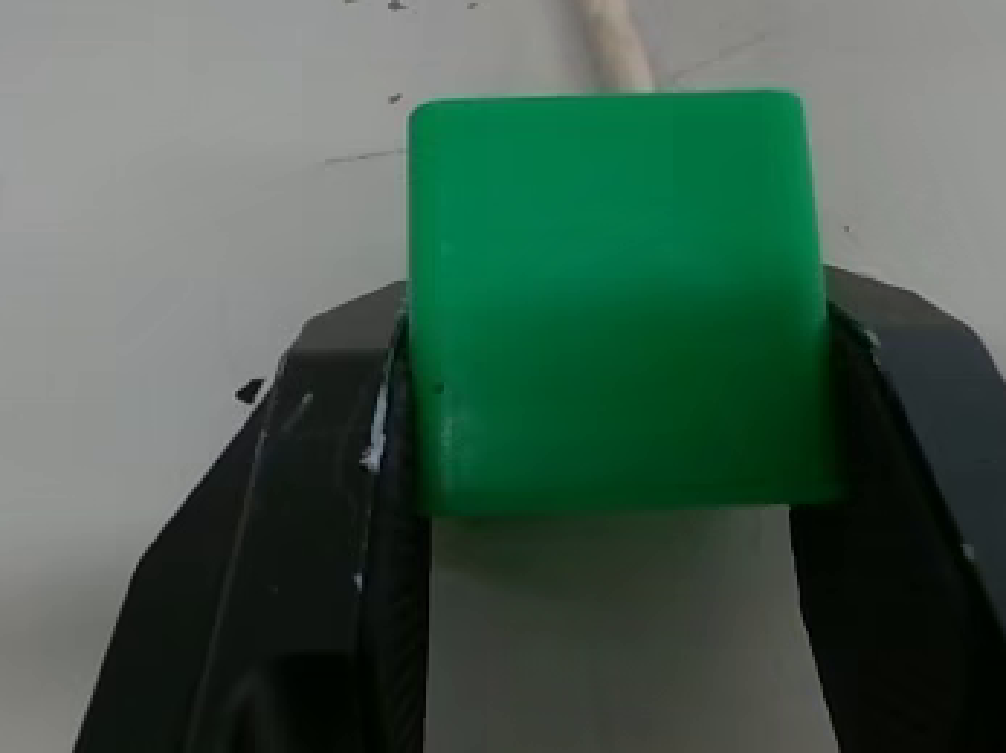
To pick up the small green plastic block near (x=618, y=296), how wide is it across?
1.1 inches
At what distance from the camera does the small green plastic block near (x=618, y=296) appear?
3.1 inches
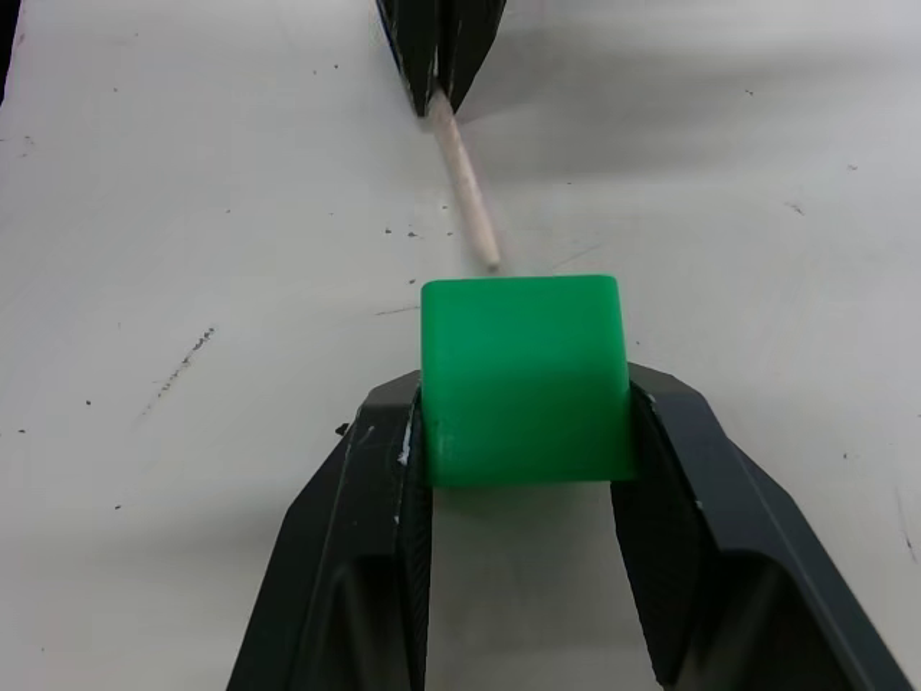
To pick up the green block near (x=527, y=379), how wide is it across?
1.1 inches
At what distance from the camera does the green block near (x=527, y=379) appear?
3.1 inches
